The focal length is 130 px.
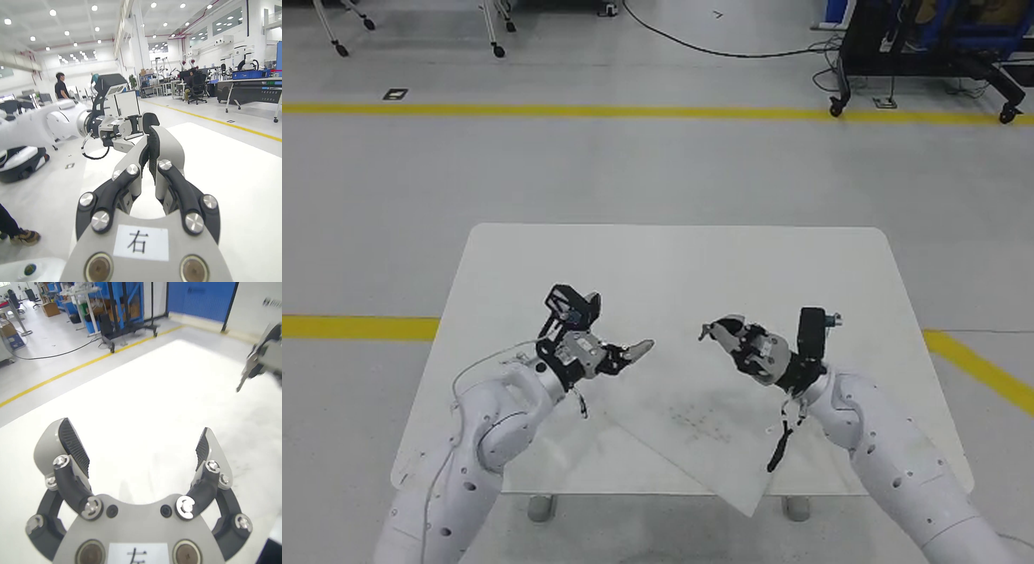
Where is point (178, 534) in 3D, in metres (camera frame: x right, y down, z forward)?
(0.016, 0.047, 0.051)

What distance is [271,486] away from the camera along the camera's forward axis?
0.762 feet

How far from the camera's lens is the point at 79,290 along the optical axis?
2122 millimetres

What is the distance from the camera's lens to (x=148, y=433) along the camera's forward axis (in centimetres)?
31.7

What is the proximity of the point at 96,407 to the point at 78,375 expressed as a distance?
1.729 metres

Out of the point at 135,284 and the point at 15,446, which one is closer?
the point at 15,446

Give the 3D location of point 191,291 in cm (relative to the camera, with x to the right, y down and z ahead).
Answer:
(99.7, -264.2, 235.1)

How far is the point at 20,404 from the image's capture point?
149.2 cm

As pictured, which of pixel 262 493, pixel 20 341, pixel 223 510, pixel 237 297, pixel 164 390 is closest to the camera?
pixel 223 510

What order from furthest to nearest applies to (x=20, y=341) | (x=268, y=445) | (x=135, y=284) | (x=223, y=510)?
(x=20, y=341) → (x=135, y=284) → (x=268, y=445) → (x=223, y=510)

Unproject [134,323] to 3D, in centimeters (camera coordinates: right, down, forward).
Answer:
(-13.4, -201.7, 250.8)

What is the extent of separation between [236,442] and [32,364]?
2907 mm

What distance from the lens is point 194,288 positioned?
228.4 centimetres

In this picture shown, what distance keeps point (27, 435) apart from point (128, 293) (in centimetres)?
315.3

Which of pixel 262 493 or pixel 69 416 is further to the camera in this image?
pixel 69 416

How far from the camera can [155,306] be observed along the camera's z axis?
9.041ft

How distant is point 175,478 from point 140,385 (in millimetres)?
301

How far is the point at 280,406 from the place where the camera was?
14.18 inches

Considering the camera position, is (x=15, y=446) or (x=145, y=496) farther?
(x=15, y=446)

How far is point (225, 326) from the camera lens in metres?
2.304

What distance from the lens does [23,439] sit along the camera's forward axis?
0.313 metres

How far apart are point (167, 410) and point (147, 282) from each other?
3.365 m

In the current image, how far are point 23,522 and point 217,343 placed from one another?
3011 mm
